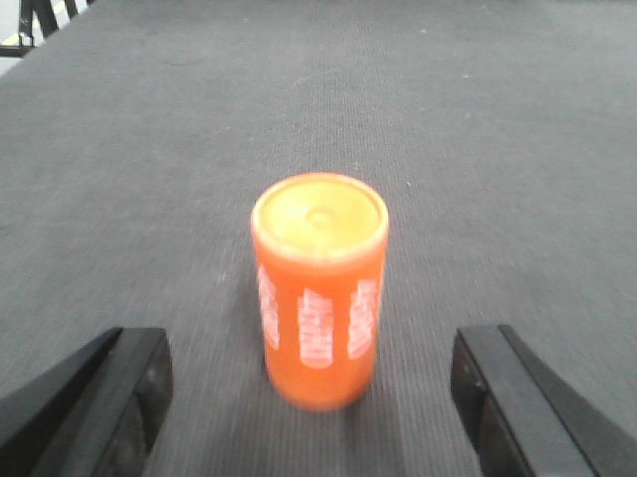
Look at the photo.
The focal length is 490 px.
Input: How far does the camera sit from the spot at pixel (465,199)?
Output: 11.5 in
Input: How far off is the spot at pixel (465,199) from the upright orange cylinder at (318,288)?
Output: 6.8 in
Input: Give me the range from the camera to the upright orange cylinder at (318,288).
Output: 5.8 in
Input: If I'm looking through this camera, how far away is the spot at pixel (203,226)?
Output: 10.5 in
